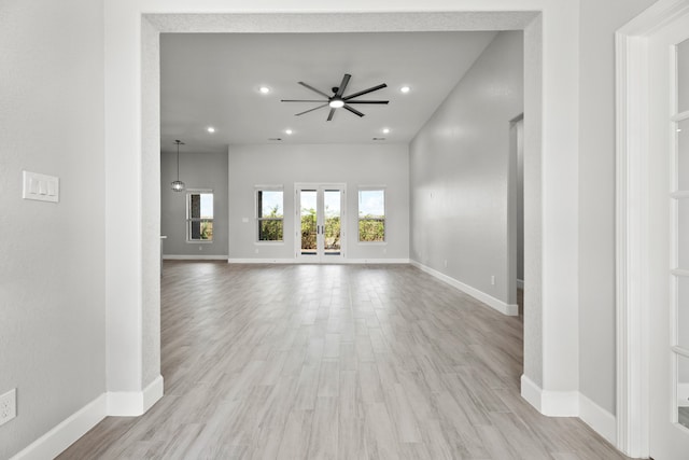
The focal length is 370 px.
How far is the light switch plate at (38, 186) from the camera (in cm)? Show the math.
Edge pixels: (22, 186), (59, 186)
Physical size: about 16.2 cm
Size in the image = 59 - 22 = 37 px
Distance from the camera = focal length * physical size / size in the image = 370 * 16.2 / 37 = 162.0 cm
